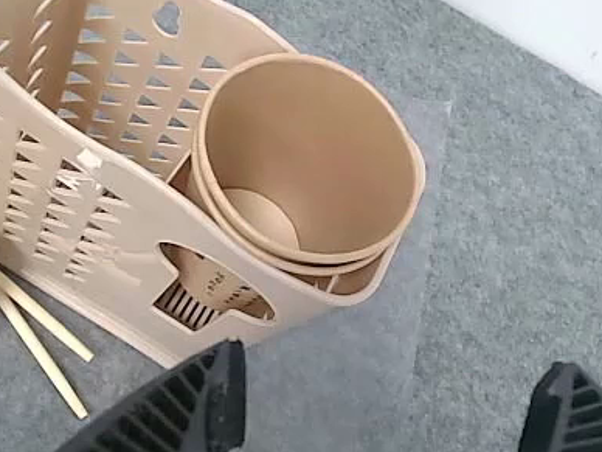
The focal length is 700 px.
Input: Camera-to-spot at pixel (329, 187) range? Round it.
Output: Its depth is about 28 cm.
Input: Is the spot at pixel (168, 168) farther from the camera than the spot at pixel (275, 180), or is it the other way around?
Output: Looks like the spot at pixel (168, 168).
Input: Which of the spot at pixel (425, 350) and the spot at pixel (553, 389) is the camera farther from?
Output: That would be the spot at pixel (425, 350).
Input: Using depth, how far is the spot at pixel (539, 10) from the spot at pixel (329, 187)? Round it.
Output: My estimate is 34 cm.
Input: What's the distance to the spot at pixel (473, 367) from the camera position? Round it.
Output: Looks like 43 cm.
